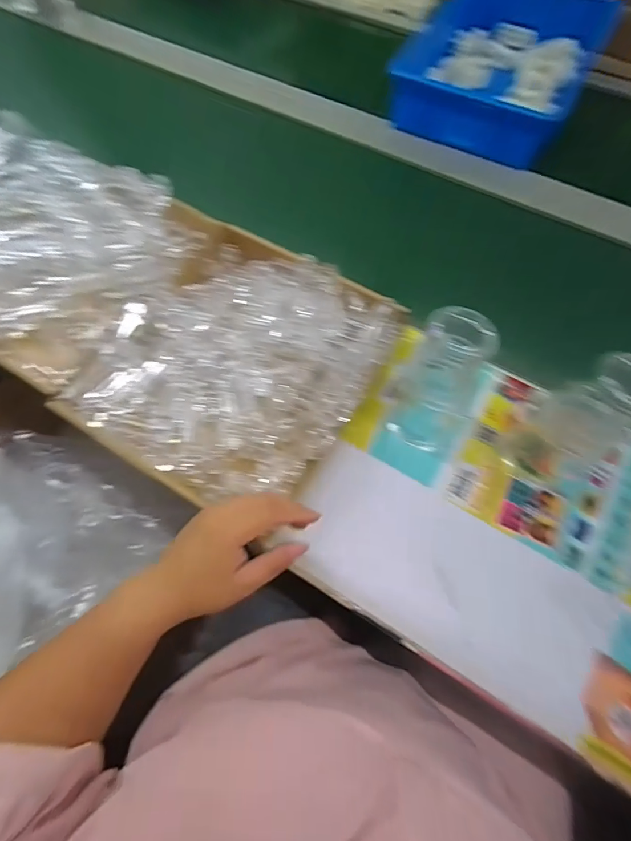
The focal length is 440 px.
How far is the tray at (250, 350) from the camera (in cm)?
50.4
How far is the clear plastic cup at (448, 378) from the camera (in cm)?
43.0
